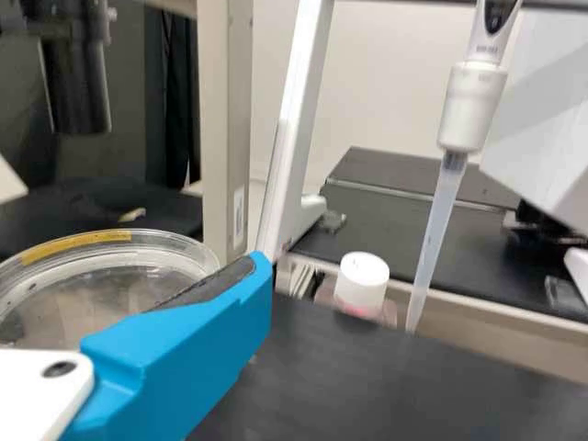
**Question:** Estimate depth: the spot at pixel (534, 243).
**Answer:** 47.5 centimetres.

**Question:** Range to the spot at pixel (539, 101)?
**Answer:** 46.0 centimetres.

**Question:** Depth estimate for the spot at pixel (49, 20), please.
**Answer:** 28.3 centimetres.

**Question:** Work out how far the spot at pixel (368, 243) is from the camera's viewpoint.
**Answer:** 43.6 centimetres.

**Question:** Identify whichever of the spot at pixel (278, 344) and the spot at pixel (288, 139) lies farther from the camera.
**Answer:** The spot at pixel (288, 139).

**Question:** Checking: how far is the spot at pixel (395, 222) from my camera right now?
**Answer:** 50.3 centimetres.

